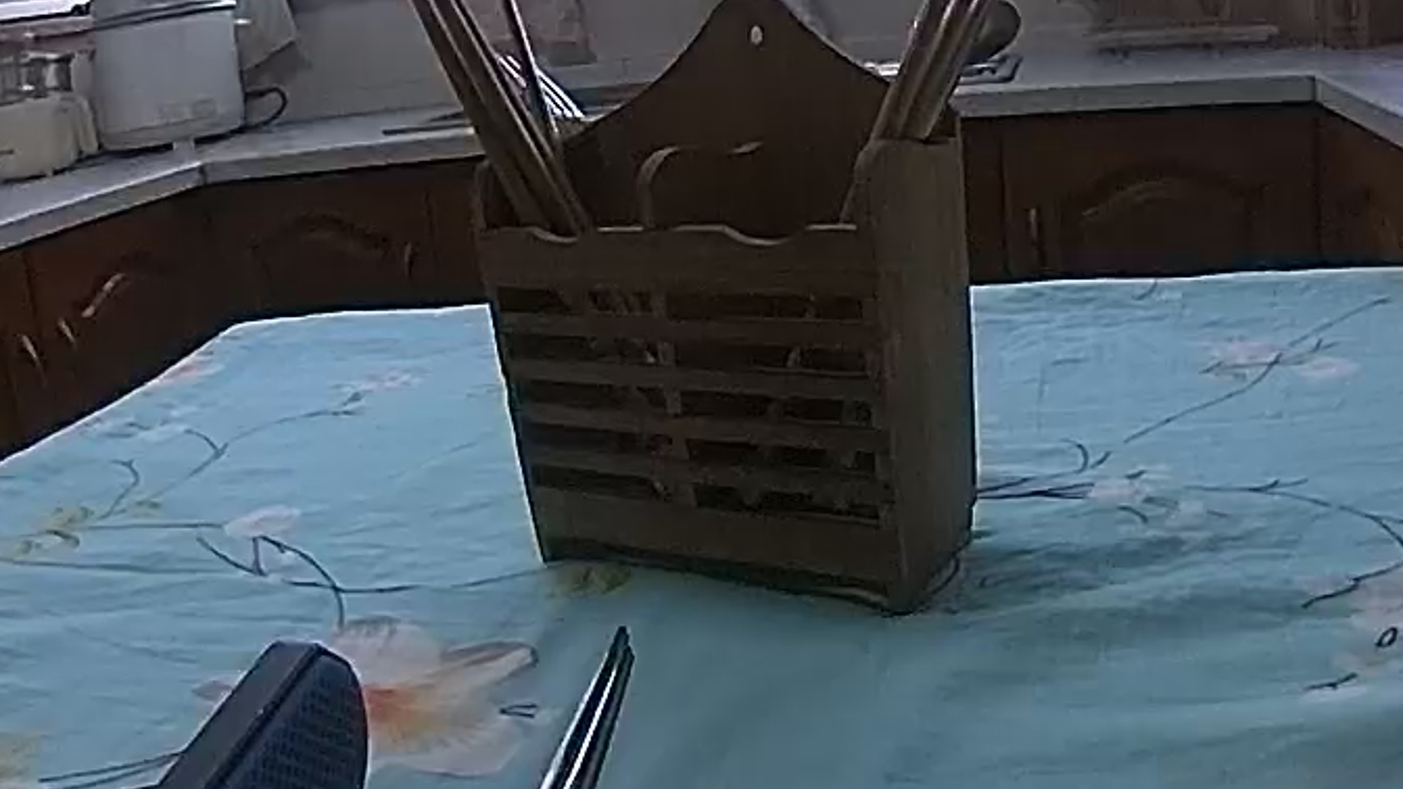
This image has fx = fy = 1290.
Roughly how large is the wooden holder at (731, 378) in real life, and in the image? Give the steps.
Real span ≈ 18.7 cm
Edge pixels: (711, 17), (738, 575)
Apparent span = √((738 − 711)² + (575 − 17)²) = 559 px
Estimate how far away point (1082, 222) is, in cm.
142.6
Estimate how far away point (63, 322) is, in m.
1.287
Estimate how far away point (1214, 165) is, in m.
1.392
